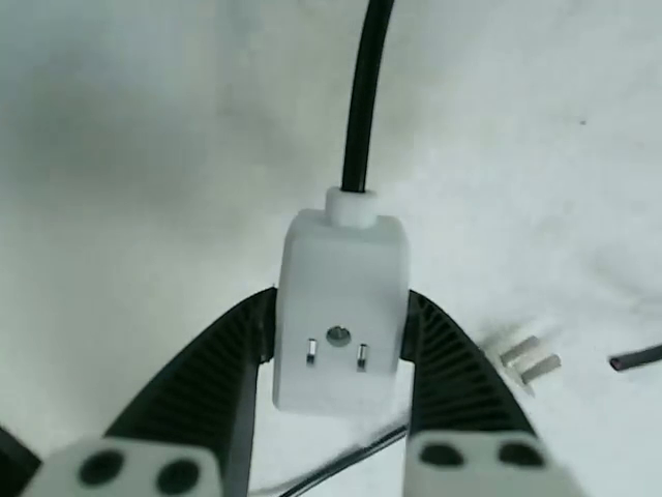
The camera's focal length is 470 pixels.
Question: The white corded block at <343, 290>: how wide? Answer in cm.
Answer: 3.3cm.

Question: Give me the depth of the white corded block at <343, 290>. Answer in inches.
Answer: 4.6in.

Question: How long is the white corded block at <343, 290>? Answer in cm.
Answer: 5.8cm.

